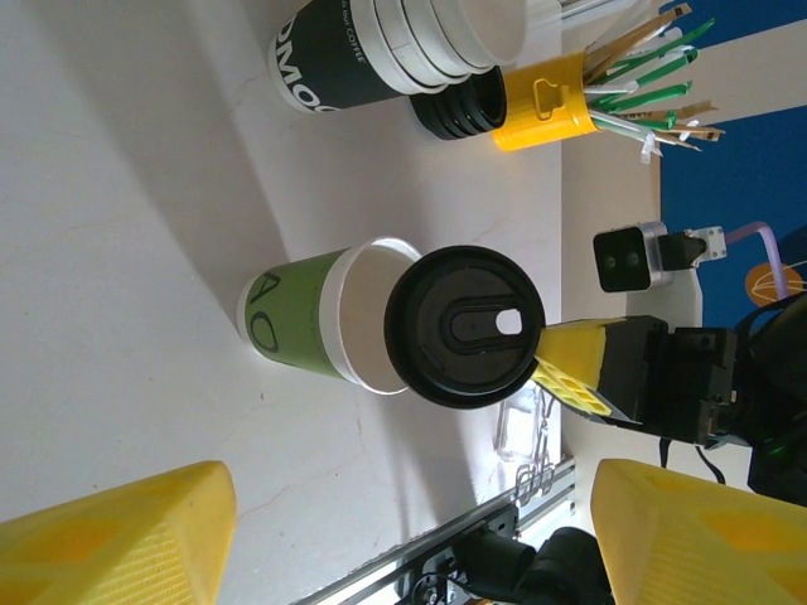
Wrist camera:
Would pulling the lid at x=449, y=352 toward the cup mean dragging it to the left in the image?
yes
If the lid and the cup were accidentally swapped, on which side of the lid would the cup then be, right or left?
right
